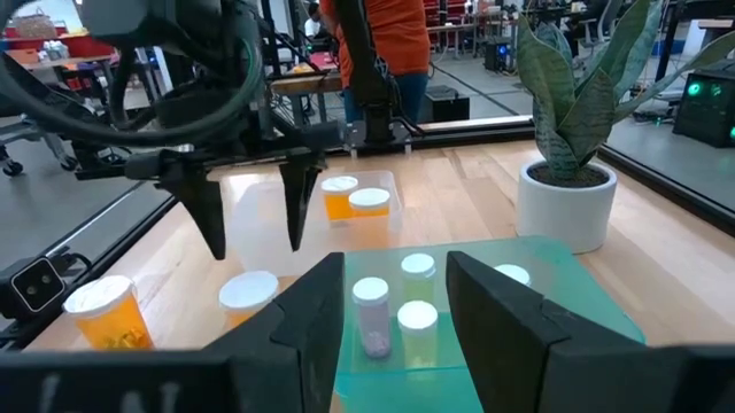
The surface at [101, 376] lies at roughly 3.5 cm from the camera.
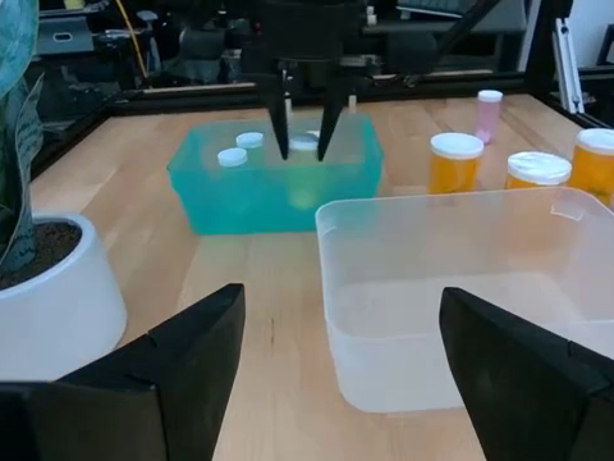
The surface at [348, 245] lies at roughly 30.9 cm from the camera.
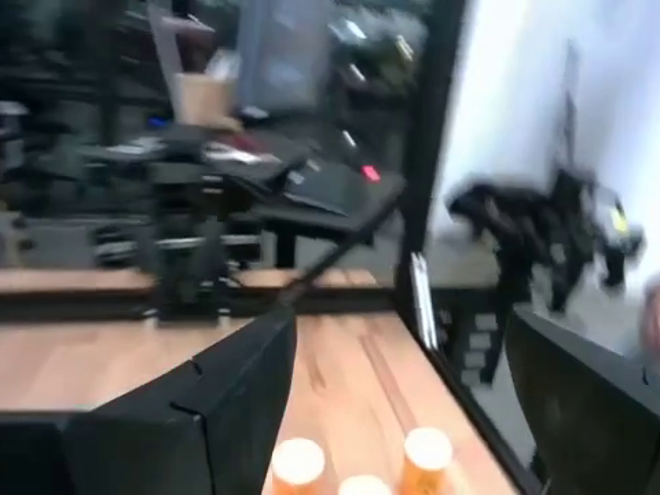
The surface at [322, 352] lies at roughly 69.1 cm from the camera.
